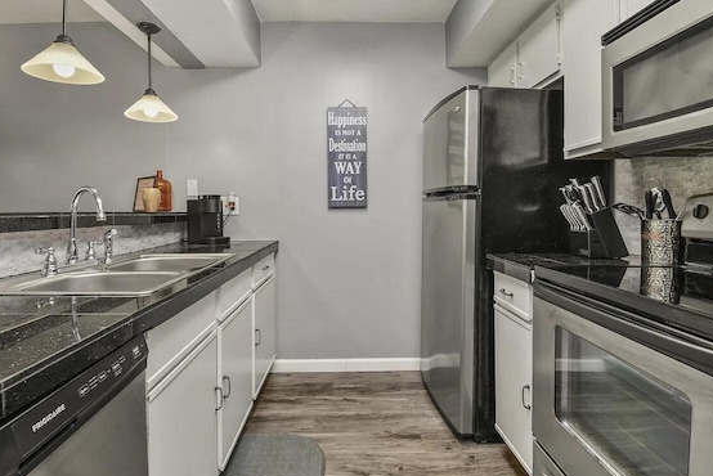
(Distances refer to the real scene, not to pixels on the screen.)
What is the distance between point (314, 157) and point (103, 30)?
1.60m

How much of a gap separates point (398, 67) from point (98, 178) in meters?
2.12

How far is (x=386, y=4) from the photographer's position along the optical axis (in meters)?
2.67

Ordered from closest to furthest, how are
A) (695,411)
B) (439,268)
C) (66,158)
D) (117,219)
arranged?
(695,411) < (117,219) < (439,268) < (66,158)

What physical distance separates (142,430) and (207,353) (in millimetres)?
530

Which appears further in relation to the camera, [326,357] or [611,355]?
[326,357]

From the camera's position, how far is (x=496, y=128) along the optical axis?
1.98 meters

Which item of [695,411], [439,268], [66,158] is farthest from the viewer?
[66,158]

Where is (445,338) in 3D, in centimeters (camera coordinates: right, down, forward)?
(46, 52, 229)

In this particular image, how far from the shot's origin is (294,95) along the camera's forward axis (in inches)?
116

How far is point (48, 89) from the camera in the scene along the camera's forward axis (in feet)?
9.36

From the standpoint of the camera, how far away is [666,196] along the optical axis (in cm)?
148

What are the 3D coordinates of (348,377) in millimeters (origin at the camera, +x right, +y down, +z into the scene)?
(-53, 903, 2915)

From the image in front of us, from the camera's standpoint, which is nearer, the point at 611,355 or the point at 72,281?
the point at 611,355

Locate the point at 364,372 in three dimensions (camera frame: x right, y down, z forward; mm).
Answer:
(57, 897, 3004)

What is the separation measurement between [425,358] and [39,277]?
205cm

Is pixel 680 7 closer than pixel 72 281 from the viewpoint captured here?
Yes

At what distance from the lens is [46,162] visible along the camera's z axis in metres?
2.88

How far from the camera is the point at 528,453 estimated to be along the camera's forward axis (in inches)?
66.7

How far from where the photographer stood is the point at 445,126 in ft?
7.33

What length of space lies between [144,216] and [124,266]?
19.7 inches

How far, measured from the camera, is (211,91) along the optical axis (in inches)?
116

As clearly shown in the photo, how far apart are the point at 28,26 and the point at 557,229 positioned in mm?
3331
